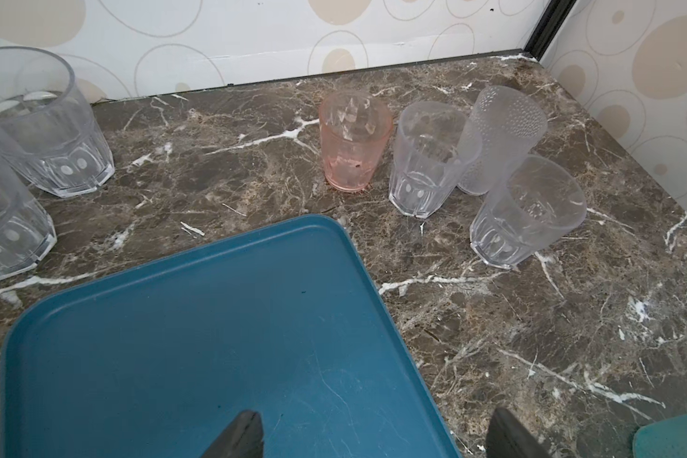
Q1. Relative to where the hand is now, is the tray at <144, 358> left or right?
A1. left

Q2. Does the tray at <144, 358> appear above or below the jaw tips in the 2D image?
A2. above

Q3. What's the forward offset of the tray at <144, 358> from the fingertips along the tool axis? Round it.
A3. 12 cm

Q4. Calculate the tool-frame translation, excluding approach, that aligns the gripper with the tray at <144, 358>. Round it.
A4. 17 cm to the left / 9 cm down

